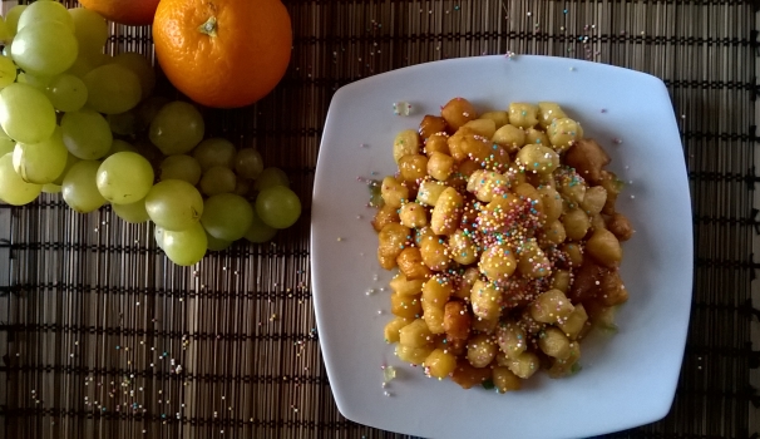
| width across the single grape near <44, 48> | 2 cm. |
